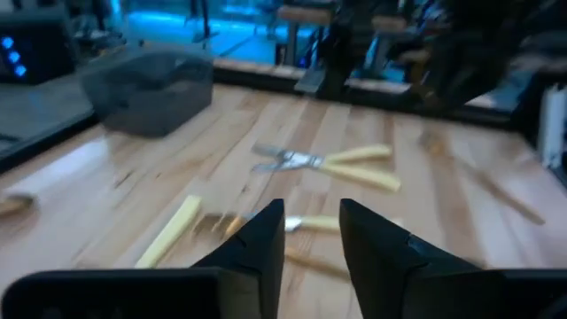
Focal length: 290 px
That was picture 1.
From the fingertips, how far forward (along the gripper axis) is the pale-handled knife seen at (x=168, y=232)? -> 0.162 m
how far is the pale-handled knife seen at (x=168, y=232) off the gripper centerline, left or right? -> left 0.135 m
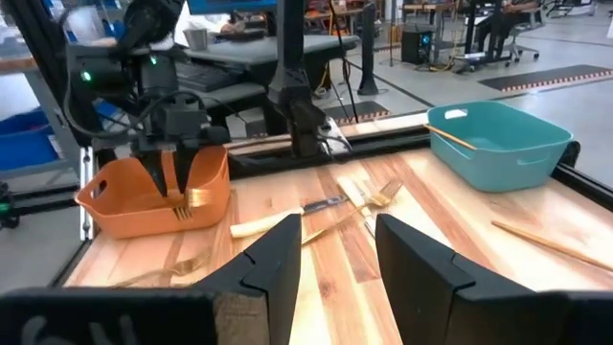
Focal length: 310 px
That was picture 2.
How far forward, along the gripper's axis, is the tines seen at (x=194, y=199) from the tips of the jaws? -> 0.293 m
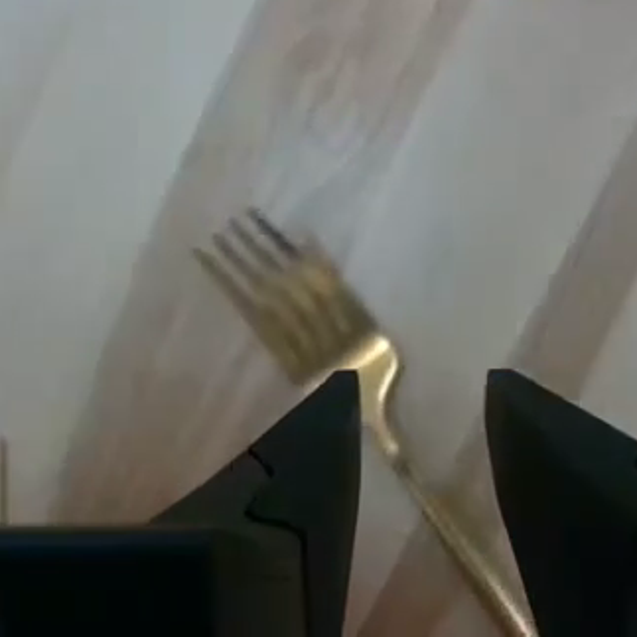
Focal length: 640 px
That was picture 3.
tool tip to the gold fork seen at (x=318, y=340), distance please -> 0.047 m
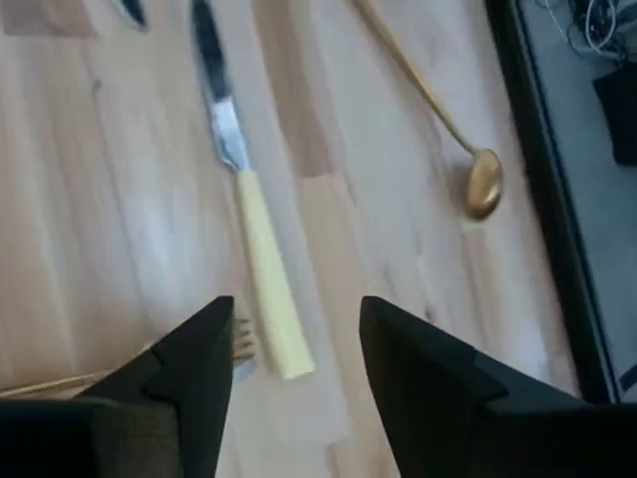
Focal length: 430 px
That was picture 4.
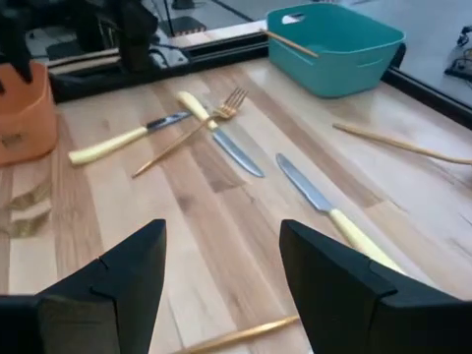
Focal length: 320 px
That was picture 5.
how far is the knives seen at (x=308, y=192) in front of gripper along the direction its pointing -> 0.236 m
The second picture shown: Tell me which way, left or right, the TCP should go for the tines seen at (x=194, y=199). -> left
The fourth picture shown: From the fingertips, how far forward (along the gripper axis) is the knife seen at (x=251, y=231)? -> 0.124 m
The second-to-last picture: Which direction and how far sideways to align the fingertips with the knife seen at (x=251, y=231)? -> left 0.017 m
